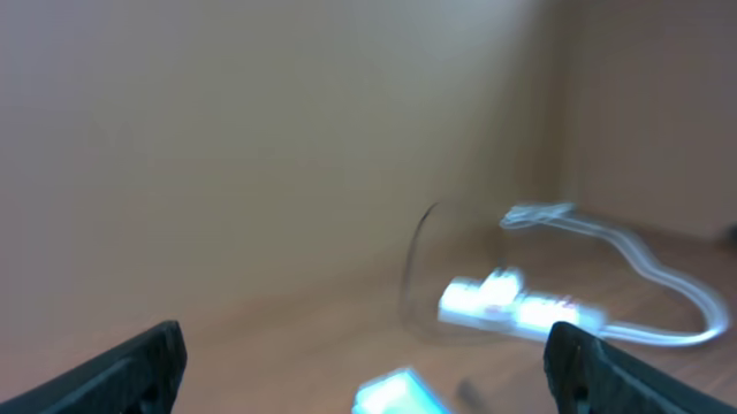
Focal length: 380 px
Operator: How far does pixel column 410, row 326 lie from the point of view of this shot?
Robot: 53.1 centimetres
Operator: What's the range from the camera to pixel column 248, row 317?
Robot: 57.4 centimetres
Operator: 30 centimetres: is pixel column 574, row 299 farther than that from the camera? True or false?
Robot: true
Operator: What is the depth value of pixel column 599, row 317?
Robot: 48.2 centimetres
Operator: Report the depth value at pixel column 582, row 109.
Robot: 97.2 centimetres
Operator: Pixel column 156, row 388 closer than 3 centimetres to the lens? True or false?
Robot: false
